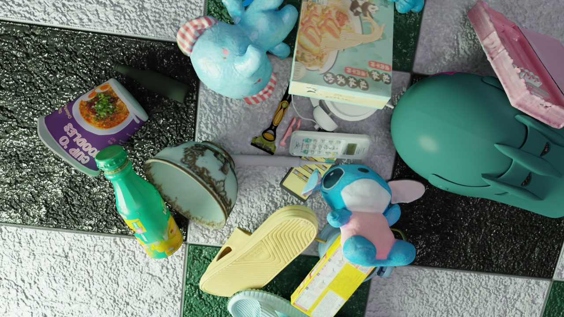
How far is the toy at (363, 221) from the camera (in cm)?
65.6
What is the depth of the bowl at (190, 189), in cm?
65.7
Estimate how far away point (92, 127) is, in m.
0.57
